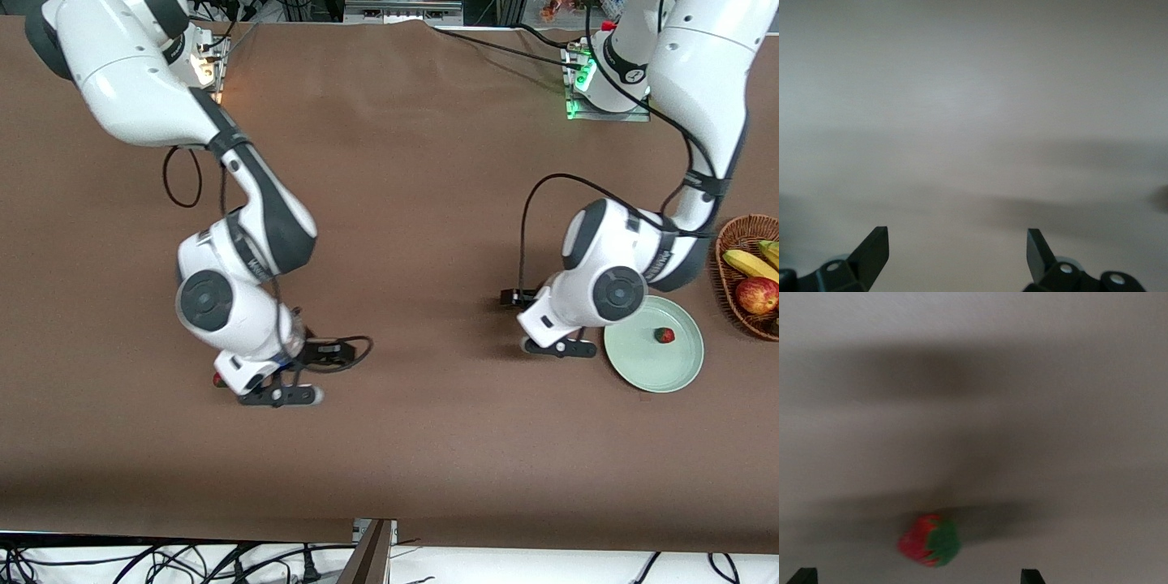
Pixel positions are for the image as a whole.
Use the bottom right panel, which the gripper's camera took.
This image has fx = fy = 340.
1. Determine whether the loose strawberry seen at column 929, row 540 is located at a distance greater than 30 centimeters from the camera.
No
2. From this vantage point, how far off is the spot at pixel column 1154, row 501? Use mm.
237 millimeters
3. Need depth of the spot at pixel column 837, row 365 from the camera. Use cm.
17.6 centimeters
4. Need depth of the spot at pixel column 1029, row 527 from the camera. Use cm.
22.8 centimeters
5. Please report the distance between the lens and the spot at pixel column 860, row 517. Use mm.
206 millimeters
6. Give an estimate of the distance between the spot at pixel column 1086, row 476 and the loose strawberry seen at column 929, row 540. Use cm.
10.5 centimeters
